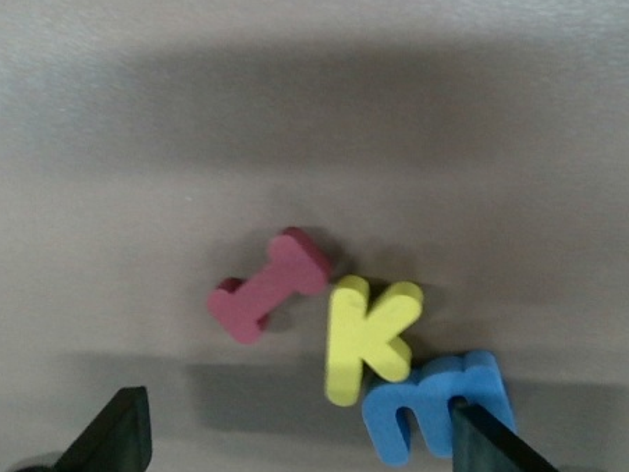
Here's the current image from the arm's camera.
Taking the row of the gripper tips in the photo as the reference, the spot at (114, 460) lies below it.
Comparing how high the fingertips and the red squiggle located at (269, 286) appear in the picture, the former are lower.
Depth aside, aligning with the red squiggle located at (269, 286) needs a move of 0.3 inches to the left and 1.6 inches up.
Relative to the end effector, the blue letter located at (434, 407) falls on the right.
